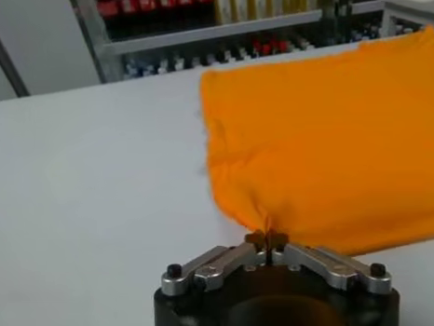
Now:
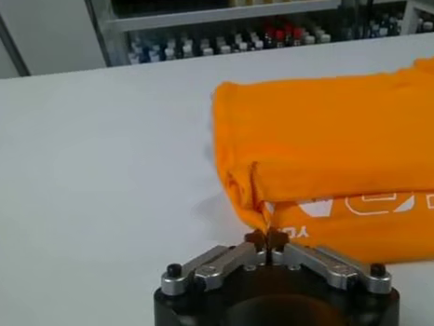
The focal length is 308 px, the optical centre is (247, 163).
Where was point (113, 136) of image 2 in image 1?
[106, 141]
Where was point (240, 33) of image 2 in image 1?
[229, 50]
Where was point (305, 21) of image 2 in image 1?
[291, 35]
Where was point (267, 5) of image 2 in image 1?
[253, 21]
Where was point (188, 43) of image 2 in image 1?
[180, 61]
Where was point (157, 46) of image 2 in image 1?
[151, 66]
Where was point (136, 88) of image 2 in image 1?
[127, 100]
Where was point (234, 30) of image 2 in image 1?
[223, 47]
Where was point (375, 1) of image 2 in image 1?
[354, 12]
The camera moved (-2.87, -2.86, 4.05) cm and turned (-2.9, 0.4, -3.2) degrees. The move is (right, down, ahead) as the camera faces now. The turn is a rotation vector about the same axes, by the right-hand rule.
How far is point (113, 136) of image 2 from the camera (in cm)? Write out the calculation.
In image 1: (106, 141)
Lens distortion: small
Without the rotation = (106, 141) rotated by (2.9, -0.4, 3.2) degrees = (104, 117)
Shift in y = 117 − 136 = -19 px
Pixels from centre = 117 − 163 = -46 px
Depth = (focal length × move down − pixels from centre × move ahead) / shift = (308 × (-2.86) − (-46) × 4.05) / (-19) = (-880.88 − (-186.3)) / (-19) = -694.58 / (-19) = 36.6 cm
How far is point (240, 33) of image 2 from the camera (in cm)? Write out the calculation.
In image 1: (229, 50)
Lens distortion: small
Without the rotation = (229, 50) rotated by (2.9, -0.4, 3.2) degrees = (233, 31)
Shift in x = 233 − 240 = -7 px, too small to triangulate
Depth ≈ 138.1 cm
